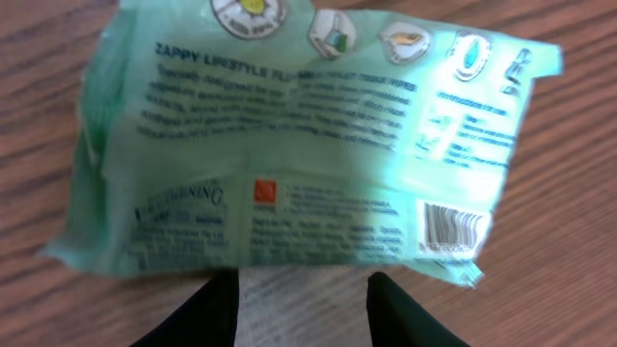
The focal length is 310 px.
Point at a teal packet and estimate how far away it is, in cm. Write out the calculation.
Position in the image: (301, 129)
Edge pixels: (81, 134), (513, 146)
Size in the image = √((513 − 81)² + (146 − 134)²) = 432 px
Physical size ≈ 13.6 cm
Distance from the camera = focal length × physical size ÷ size in the image = 310 × 13.6 ÷ 432 = 9.8 cm
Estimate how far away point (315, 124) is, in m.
0.09
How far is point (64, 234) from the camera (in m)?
0.09
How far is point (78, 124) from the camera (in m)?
0.08
